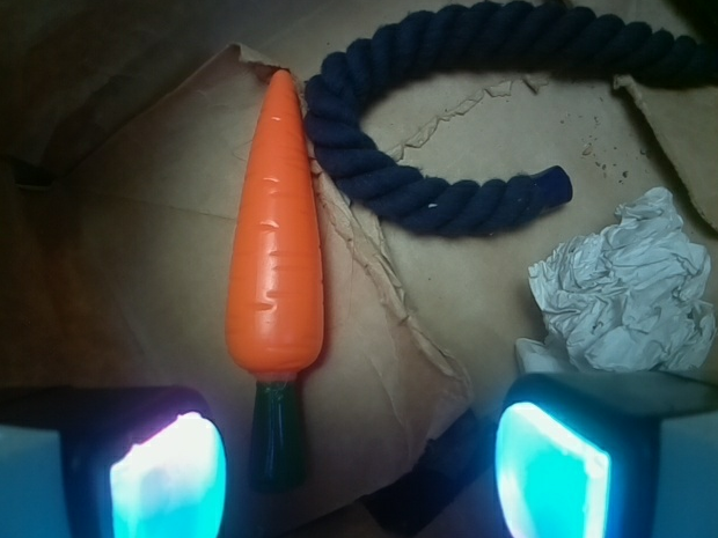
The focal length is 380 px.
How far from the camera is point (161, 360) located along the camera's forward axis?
141mm

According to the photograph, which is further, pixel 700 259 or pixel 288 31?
pixel 288 31

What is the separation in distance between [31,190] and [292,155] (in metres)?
0.114

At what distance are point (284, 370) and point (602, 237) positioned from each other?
0.349ft

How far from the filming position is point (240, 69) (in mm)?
146

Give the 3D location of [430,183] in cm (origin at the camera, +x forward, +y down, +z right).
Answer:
(12.7, -2.8, 2.4)

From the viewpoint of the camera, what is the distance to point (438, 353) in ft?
0.427

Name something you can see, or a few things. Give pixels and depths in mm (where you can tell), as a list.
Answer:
- orange toy carrot [277, 243]: 118 mm
- navy blue rope [458, 200]

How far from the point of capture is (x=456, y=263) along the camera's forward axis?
13.5cm

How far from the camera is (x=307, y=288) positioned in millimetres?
121

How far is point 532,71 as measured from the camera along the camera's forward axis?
0.467ft

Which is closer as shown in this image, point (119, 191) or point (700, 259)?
point (700, 259)

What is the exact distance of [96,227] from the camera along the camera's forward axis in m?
0.150

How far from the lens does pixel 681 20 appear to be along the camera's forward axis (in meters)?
0.139

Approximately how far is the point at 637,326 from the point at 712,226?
0.059 m

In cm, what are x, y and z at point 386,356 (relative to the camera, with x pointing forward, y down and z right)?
(13.2, 3.0, 0.9)

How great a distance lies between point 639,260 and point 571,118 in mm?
61
